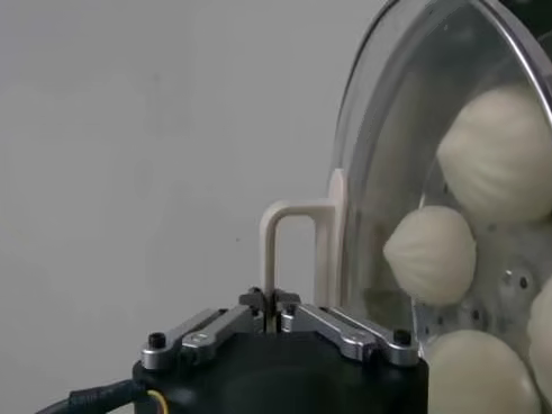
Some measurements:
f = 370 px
Q1. Tell me the distance between the camera and the steamed baozi at (498,152). (in m) Number only.
A1. 0.218

Q2. Say which is nearer to the lens: point (60,54) or point (418,250).
A2. point (418,250)

Q3. Give me the depth of point (308,98). (in m) Number only.
A3. 0.540

